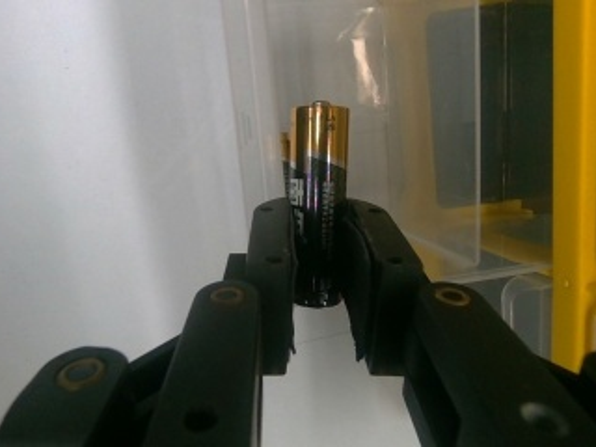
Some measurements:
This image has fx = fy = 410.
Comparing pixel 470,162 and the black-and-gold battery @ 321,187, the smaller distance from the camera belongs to the black-and-gold battery @ 321,187.
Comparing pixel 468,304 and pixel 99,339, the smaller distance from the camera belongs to pixel 468,304.
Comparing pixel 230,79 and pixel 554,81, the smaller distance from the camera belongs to pixel 554,81.
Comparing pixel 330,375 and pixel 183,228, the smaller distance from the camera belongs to pixel 183,228.
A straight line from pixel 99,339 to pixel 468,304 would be 214 mm long.
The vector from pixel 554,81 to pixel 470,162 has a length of 62 mm.
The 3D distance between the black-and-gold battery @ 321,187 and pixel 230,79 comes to 148 mm.
